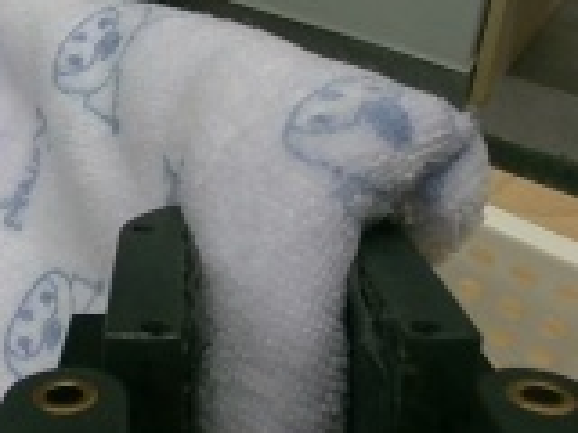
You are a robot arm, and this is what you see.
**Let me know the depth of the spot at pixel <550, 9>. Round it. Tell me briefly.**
Maybe 170 cm.

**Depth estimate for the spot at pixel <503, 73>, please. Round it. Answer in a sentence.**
It's about 154 cm away.

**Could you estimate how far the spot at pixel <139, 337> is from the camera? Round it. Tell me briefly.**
About 7 cm.

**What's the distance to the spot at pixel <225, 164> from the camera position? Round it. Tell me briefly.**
10 cm or so.

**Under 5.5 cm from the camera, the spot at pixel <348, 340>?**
no

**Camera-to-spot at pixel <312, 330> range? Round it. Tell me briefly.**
Roughly 9 cm.

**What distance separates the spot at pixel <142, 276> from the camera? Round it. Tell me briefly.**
About 9 cm from the camera.

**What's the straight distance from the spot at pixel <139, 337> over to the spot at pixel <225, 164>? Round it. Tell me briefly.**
approx 3 cm

